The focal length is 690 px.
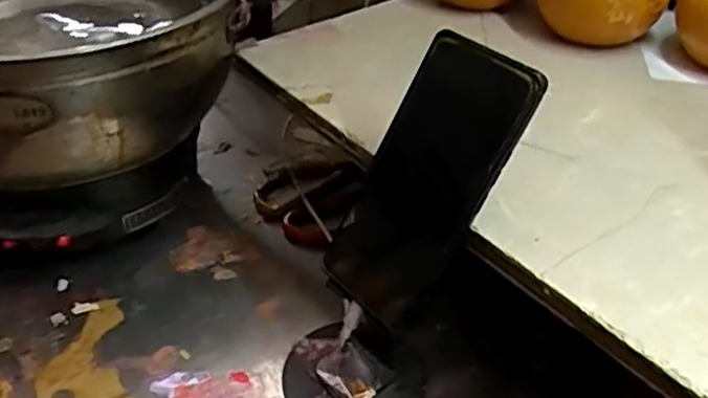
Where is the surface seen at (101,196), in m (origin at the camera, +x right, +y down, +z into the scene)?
(-0.179, -0.002, 0.490)

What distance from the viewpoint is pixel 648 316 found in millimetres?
334

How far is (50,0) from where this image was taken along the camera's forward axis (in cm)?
54.3

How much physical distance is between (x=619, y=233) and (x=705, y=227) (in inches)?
1.93

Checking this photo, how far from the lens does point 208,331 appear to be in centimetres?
48.1

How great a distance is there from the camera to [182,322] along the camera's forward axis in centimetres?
48.7

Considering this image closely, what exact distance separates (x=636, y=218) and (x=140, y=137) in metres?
0.32

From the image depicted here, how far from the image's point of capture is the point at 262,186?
61.7 cm

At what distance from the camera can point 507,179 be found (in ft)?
1.35

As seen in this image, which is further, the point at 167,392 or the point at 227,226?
the point at 227,226

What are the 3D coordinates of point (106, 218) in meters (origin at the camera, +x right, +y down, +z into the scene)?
(-0.179, 0.014, 0.500)

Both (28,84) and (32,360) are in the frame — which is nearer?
(28,84)

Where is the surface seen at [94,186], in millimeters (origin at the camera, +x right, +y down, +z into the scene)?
(-181, -8, 483)

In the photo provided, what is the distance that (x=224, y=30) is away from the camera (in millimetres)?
495

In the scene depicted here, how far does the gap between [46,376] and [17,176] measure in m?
0.13

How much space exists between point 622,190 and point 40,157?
0.36 m

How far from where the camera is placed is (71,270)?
52.9cm

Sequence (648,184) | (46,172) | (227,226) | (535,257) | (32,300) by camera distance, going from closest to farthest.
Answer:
1. (535,257)
2. (648,184)
3. (46,172)
4. (32,300)
5. (227,226)

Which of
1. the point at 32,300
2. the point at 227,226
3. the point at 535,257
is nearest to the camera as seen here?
the point at 535,257

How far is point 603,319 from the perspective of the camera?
33.3 centimetres

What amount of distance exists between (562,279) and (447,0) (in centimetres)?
31.9

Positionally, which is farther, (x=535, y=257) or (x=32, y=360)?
(x=32, y=360)

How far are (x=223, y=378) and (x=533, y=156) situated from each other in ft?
0.80
